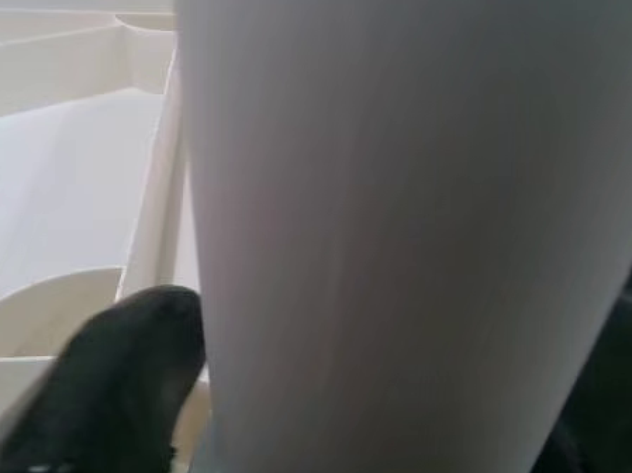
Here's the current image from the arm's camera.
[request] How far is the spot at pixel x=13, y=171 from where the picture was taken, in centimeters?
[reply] The camera is 21.2 centimeters from the spot at pixel x=13, y=171.
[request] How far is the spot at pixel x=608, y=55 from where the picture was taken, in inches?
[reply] 1.6 inches, roughly.
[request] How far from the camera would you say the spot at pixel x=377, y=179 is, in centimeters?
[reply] 5.0 centimeters from the camera.
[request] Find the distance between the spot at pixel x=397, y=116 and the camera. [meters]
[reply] The camera is 0.048 meters from the spot at pixel x=397, y=116.
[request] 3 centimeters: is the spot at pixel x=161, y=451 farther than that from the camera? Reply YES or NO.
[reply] YES
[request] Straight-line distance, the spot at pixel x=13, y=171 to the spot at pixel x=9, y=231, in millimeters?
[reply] ~41 millimeters
